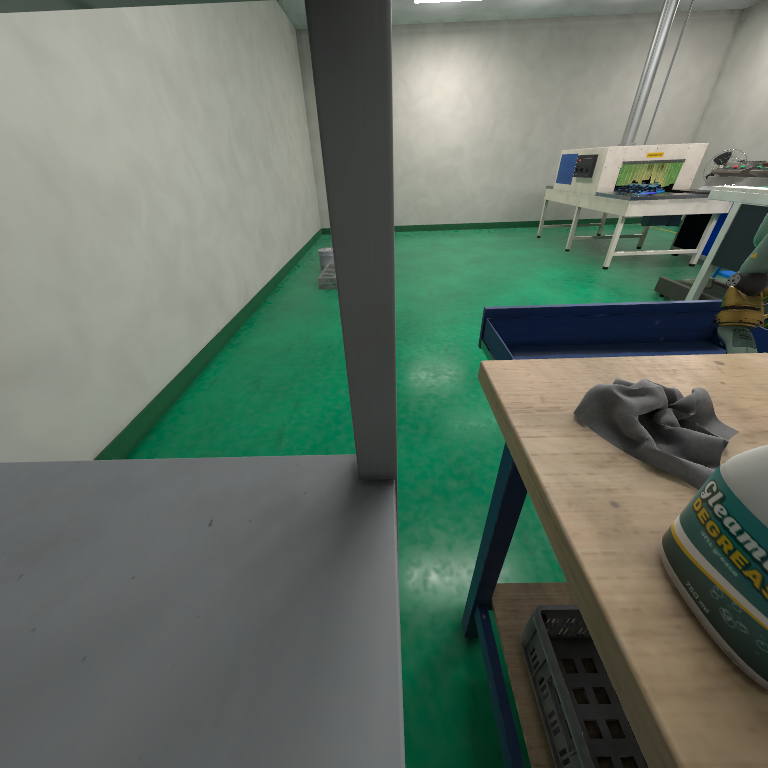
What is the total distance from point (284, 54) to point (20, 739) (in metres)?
6.592

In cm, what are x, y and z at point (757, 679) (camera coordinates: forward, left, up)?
(20.1, -23.2, -18.3)

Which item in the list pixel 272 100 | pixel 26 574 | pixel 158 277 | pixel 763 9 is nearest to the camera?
pixel 26 574

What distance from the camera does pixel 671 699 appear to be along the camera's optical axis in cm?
20.1

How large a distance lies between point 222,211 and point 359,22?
3175mm

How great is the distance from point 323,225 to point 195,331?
5334 mm

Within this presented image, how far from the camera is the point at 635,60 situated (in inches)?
210.48

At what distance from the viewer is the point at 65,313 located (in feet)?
4.445

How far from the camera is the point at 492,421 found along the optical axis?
1770mm

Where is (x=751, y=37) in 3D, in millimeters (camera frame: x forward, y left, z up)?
(4943, -5602, 5282)

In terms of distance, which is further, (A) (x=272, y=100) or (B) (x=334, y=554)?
(A) (x=272, y=100)

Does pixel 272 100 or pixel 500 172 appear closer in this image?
pixel 272 100

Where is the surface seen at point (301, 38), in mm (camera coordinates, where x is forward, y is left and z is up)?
(5202, 1323, 5542)

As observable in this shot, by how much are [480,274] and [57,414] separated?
4.027 meters

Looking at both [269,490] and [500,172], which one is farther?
[500,172]

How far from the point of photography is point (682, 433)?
0.362 meters

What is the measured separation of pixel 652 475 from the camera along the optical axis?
0.341 meters

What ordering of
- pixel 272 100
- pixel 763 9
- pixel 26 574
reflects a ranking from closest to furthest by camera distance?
pixel 26 574 < pixel 272 100 < pixel 763 9

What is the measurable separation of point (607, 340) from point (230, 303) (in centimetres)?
275.9

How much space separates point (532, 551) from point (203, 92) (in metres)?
3.622

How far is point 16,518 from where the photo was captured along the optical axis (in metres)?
0.230

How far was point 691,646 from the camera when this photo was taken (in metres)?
0.222

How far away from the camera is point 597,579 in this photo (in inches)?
10.20
